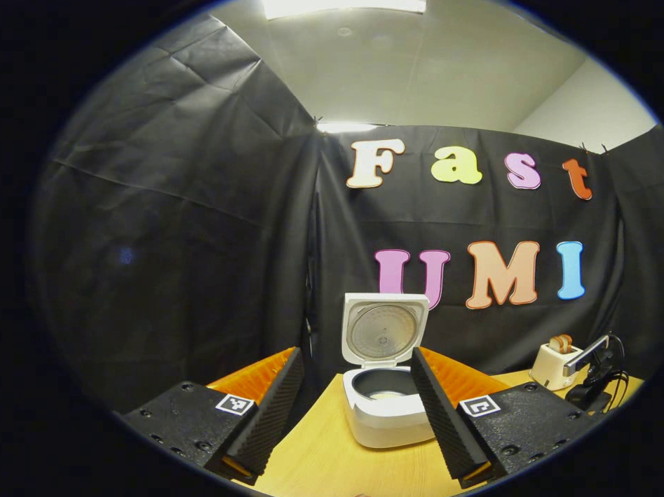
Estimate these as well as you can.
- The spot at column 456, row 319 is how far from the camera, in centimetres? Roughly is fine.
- About 75cm.
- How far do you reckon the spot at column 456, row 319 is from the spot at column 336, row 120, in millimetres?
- About 2336mm.
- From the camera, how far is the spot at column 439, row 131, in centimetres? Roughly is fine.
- About 89cm.
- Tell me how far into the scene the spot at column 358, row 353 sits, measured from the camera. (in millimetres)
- About 567mm.
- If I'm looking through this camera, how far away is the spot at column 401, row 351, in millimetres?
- About 575mm.
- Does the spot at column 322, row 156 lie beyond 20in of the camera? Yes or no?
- Yes.
